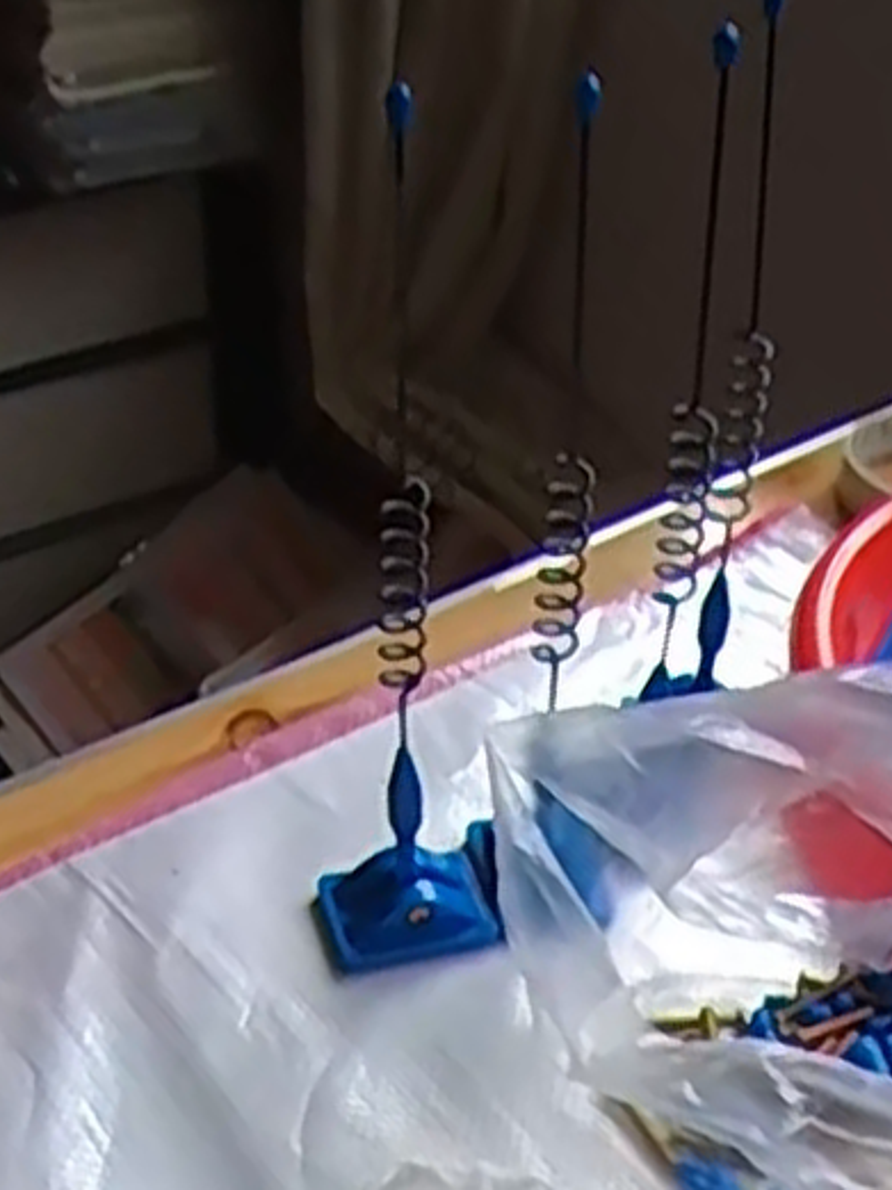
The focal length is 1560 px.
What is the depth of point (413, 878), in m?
0.360
